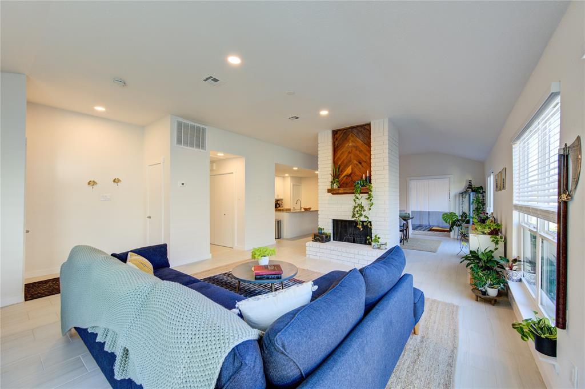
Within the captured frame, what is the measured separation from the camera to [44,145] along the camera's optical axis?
394 centimetres

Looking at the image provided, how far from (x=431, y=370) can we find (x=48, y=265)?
5.59 meters

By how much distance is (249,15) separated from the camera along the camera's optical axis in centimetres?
187

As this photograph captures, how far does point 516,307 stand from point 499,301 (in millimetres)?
528

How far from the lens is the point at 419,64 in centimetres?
243

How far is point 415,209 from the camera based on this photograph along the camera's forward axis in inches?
336

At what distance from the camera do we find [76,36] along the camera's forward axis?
2186mm

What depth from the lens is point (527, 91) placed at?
256 centimetres

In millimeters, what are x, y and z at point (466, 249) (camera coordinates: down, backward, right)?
(1342, -5812, 4256)

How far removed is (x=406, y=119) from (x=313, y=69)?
8.17 feet

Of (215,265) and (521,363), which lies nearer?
(521,363)

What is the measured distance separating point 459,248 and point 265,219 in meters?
4.96

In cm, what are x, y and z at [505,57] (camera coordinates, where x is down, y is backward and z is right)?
(-125, -216, 194)

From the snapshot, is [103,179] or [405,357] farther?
[103,179]

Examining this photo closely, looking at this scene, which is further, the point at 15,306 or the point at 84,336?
the point at 15,306

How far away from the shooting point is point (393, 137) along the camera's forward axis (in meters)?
4.69

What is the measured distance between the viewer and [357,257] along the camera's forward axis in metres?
4.49

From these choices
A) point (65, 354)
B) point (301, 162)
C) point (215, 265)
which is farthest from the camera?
point (301, 162)

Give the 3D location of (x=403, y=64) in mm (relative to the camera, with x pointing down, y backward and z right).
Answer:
(-1347, -2457, 1149)

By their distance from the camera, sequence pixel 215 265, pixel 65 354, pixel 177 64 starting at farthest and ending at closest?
pixel 215 265 > pixel 177 64 > pixel 65 354

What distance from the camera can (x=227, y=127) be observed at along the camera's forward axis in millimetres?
5066

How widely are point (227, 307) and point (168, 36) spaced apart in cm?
242

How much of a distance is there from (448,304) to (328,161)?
3354 millimetres
